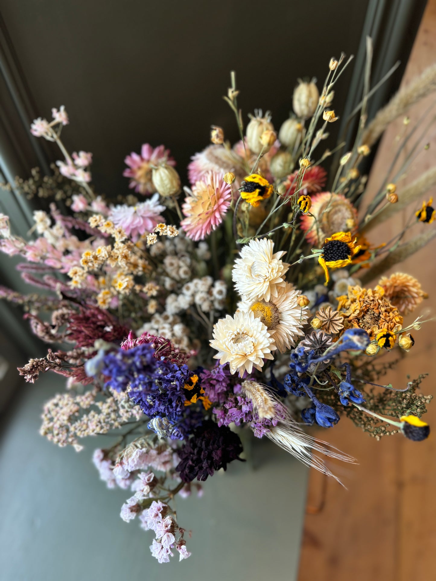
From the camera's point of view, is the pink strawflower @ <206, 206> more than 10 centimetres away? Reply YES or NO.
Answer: YES
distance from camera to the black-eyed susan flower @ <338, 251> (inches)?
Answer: 10.8 inches
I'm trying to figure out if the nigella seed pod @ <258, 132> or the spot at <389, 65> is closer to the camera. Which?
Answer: the nigella seed pod @ <258, 132>
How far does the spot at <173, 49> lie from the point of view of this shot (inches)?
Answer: 15.1 inches
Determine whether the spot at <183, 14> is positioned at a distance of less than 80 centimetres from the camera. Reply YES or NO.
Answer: YES
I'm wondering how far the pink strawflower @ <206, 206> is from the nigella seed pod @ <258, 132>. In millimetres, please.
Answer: 76 millimetres
